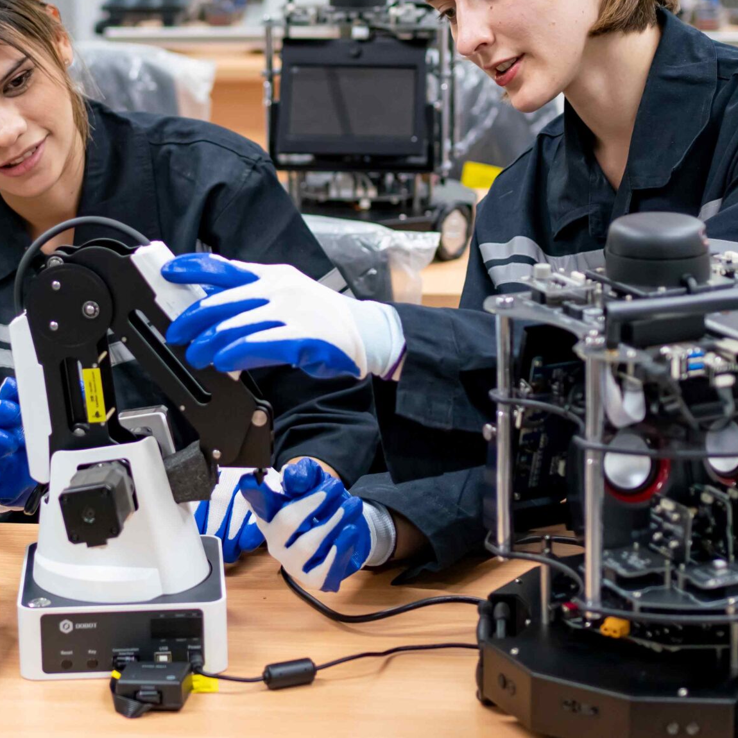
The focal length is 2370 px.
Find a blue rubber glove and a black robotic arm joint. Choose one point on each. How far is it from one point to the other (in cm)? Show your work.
Blue rubber glove: pixel (281, 321), depth ≈ 193.4 cm
Black robotic arm joint: pixel (138, 323), depth ≈ 197.0 cm
Difference in the image plane ≈ 11.9 cm
Depth difference = 197.0 − 193.4 = 3.6 cm
Total distance = √(difference in the image plane² + depth difference²) = √(11.9² + 3.6²) = 12.4 cm
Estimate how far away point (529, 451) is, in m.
1.908
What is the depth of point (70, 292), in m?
1.953
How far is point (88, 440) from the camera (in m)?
1.973
